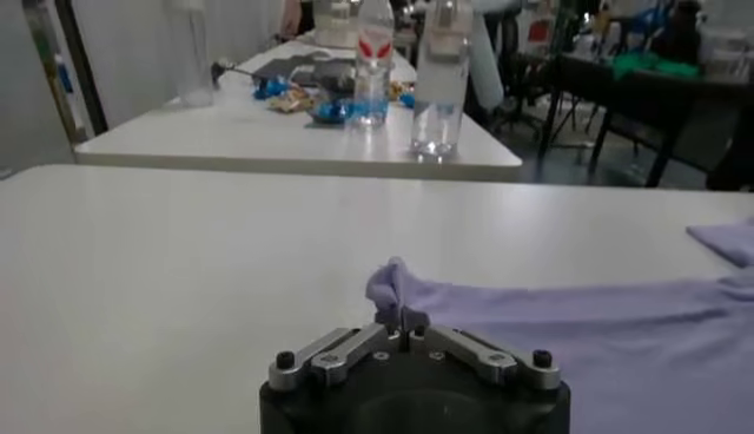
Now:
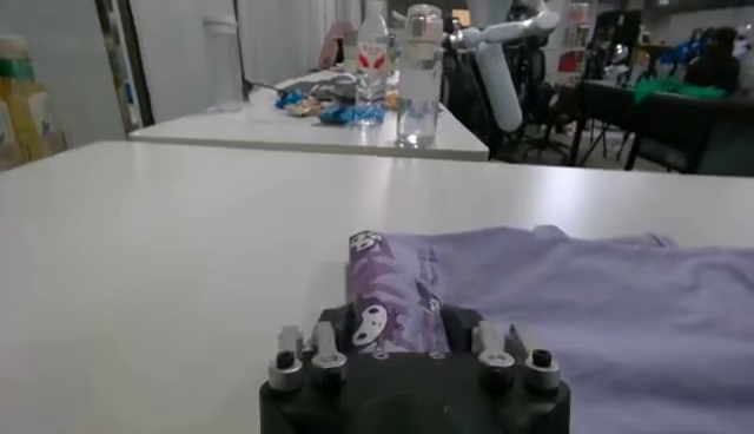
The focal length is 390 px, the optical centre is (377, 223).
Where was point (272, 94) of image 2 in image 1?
[246, 79]
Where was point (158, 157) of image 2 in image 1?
[119, 192]
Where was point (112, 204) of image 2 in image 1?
[62, 296]
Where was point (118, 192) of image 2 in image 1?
[69, 268]
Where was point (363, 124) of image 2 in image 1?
[364, 123]
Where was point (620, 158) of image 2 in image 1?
[589, 131]
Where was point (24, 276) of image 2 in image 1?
out of view
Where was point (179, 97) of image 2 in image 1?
[128, 71]
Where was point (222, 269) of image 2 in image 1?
out of view
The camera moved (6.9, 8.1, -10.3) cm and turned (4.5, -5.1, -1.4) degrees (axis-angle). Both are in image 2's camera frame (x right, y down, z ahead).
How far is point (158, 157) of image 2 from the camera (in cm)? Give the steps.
Same point in image 1: (119, 192)
Lens distortion: small
Corrected for the turn = (119, 192) rotated by (-4.5, 5.1, 1.4) degrees = (167, 218)
Parallax in y = 218 - 157 = 61 px
Pixels from centre = 218 - 223 = -5 px
Depth = (focal length * move down - pixels from centre * move ahead) / parallax = (390 * 8.1 - (-5) * (-10.3)) / 61 = (3159 - 51.5) / 61 = 3107.5 / 61 = 50.9 cm
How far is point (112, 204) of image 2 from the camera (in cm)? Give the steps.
Same point in image 1: (62, 296)
Lens distortion: small
Corrected for the turn = (62, 296) rotated by (-4.5, 5.1, 1.4) degrees = (109, 315)
Parallax in y = 315 - 204 = 111 px
Pixels from centre = 315 - 223 = 92 px
Depth = (focal length * move down - pixels from centre * move ahead) / parallax = (390 * 8.1 - 92 * (-10.3)) / 111 = (3159 - (-947.6)) / 111 = 4106.6 / 111 = 37.0 cm
